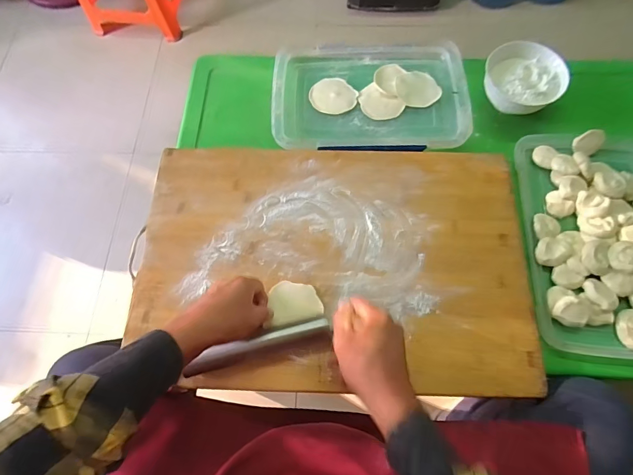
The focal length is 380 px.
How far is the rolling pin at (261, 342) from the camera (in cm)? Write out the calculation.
Edges: (185, 367), (329, 323)
Real size ~ 19.9 cm
Apparent size = sqrt((329 - 185)**2 + (367 - 323)**2) = 151 px
Distance from the camera = focal length * real size / apparent size = 380 * 19.9 / 151 = 50.1 cm
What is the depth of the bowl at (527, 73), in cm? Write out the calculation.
Edges: (483, 78), (570, 78)
Real size ~ 15.8 cm
Apparent size = 570 - 483 = 87 px
Distance from the camera = focal length * real size / apparent size = 380 * 15.8 / 87 = 69.0 cm
